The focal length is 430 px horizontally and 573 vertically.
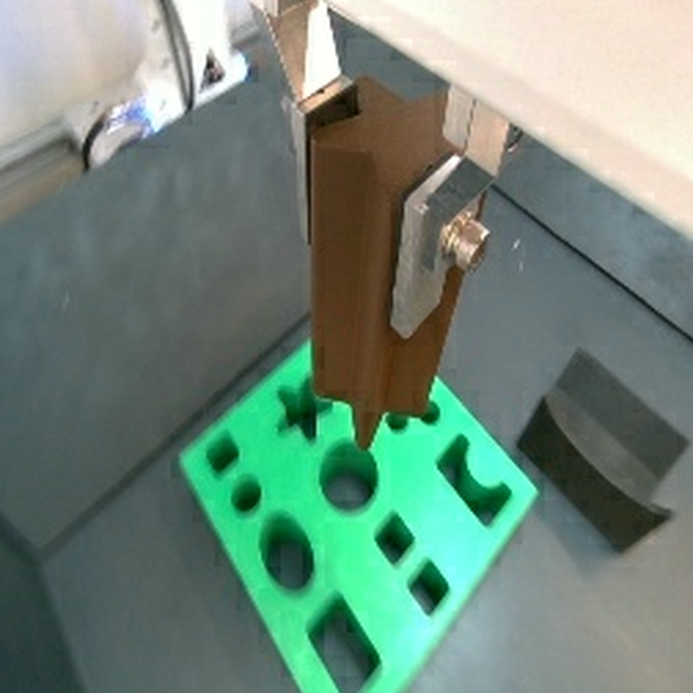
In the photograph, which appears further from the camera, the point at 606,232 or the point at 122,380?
the point at 606,232

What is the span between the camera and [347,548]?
355 mm

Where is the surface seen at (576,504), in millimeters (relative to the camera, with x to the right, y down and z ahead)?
(225, 116, 422)

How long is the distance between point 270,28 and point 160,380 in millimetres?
370

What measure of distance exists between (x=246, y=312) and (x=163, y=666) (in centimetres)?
26.6

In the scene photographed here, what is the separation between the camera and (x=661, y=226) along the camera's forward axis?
0.61 m

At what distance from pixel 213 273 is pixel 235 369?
0.08 metres

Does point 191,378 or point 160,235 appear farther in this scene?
point 191,378

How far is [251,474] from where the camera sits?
0.38 m

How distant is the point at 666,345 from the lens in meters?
0.52

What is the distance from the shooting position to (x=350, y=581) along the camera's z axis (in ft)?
1.13

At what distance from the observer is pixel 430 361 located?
6.82 inches

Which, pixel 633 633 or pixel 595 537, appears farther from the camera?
pixel 595 537

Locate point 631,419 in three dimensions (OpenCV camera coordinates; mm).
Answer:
(295, 57, 447)

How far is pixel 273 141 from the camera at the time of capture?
0.48 meters

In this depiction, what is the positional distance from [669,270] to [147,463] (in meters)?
0.67

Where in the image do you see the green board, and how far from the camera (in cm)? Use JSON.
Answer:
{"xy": [243, 463], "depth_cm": 38.7}

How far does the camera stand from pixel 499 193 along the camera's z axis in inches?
25.17
